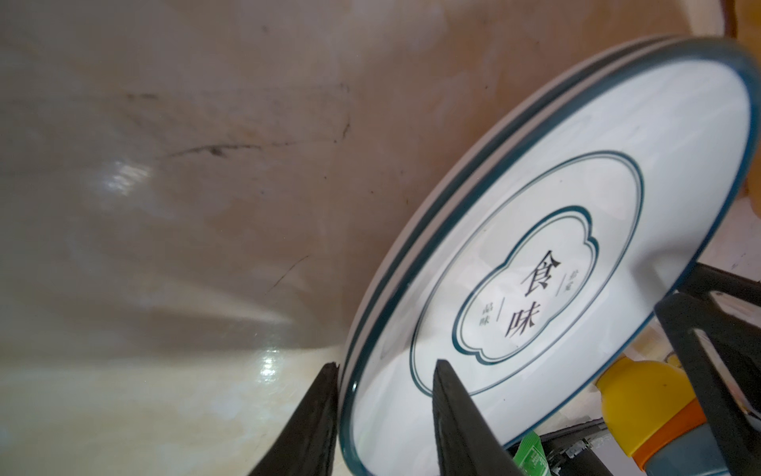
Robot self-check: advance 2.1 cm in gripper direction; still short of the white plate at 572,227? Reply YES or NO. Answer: YES
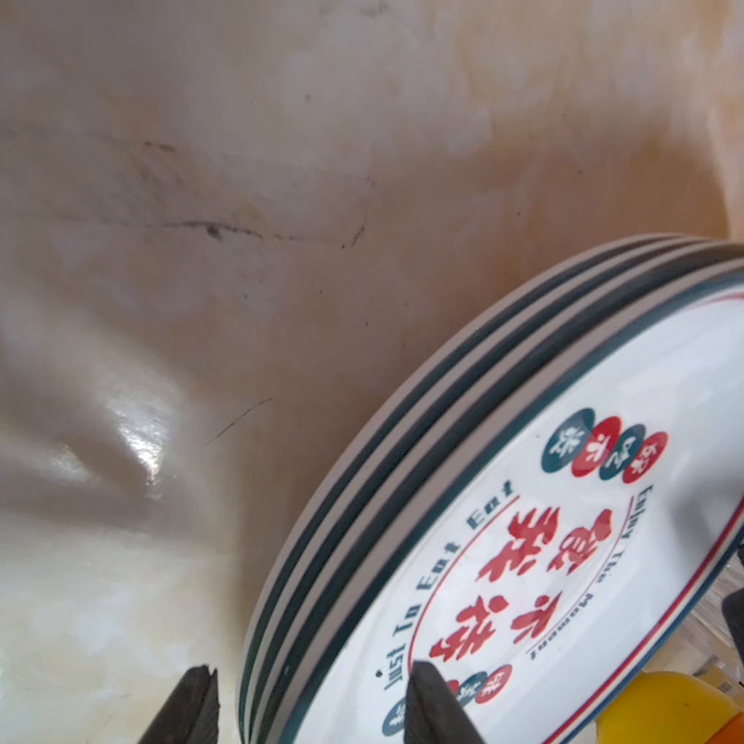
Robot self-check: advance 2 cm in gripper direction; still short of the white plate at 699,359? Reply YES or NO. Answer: YES
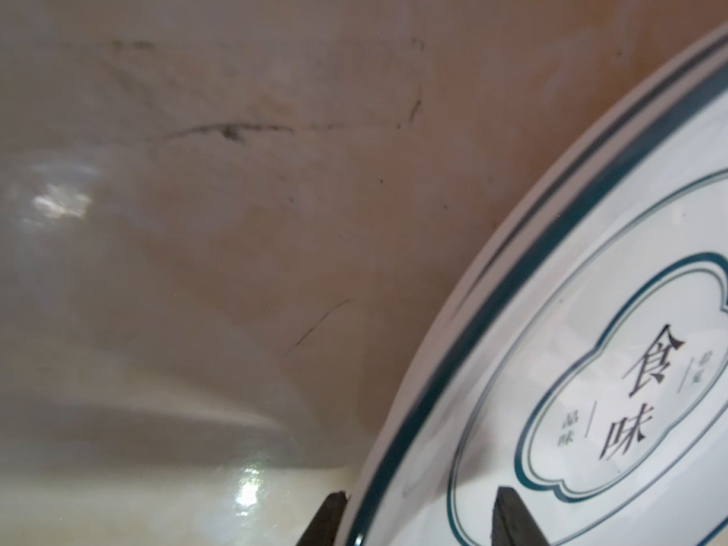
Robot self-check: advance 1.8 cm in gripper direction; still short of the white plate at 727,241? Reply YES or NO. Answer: YES
